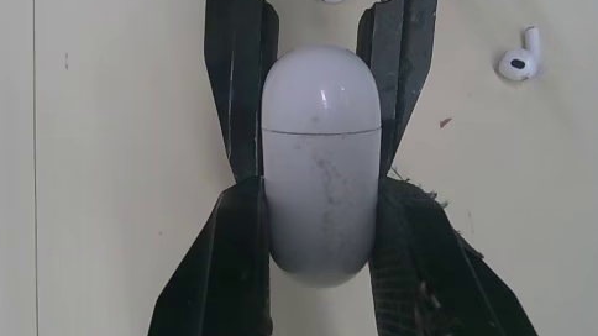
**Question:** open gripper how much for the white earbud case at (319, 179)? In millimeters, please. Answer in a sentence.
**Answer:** A grasp on the white earbud case at (319, 179) requires a jaw opening of about 20 mm.

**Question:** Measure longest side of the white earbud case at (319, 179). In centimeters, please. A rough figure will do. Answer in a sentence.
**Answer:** From one end to the other, the white earbud case at (319, 179) is roughly 4 cm.

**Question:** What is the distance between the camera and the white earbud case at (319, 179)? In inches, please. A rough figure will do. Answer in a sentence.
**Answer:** From the lens, the white earbud case at (319, 179) is about 3 in away.

